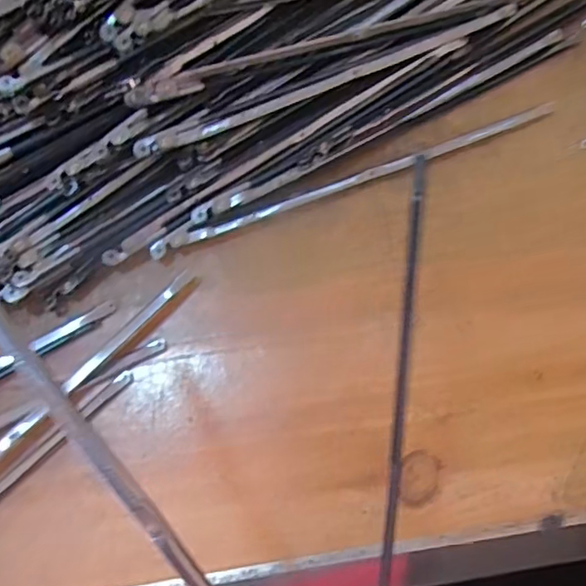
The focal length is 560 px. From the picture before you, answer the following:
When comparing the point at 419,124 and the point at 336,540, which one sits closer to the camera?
the point at 336,540

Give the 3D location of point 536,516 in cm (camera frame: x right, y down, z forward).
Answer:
(9.1, 8.4, 21.2)

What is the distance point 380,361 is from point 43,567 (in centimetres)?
15.0

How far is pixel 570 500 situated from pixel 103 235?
0.210 m

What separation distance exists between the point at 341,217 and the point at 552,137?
0.104 metres

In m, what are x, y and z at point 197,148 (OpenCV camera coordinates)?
(-0.039, -0.059, 0.230)

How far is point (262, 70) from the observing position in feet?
0.802

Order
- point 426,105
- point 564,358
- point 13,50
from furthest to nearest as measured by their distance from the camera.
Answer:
point 426,105
point 564,358
point 13,50

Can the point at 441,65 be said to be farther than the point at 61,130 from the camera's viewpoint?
Yes

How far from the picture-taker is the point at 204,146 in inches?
9.12

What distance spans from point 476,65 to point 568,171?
6.5 cm

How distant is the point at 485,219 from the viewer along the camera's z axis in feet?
0.798

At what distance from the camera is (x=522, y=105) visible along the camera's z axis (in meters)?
0.261

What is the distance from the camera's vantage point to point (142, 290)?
9.41 inches

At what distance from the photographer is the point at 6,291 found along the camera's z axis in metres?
0.223

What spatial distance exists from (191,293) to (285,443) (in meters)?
0.073

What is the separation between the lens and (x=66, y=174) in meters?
0.220

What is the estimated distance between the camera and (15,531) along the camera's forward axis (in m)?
0.215

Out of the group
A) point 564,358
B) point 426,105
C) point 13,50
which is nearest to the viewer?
point 13,50

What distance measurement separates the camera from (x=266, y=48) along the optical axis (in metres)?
0.246

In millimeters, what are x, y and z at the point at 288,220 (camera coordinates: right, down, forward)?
(-2, -32, 247)

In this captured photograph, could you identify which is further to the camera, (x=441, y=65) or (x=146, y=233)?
(x=441, y=65)

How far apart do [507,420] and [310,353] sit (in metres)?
0.082
